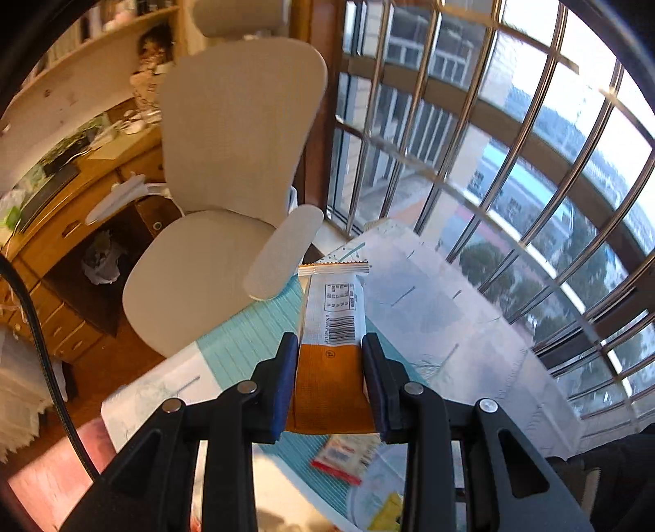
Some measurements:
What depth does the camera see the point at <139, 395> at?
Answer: around 26.4 centimetres
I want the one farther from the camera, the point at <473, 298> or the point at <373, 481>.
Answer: the point at <473, 298>
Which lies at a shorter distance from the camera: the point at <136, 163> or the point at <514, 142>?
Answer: the point at <514, 142>
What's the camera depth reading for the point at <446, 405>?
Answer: around 6.9 centimetres
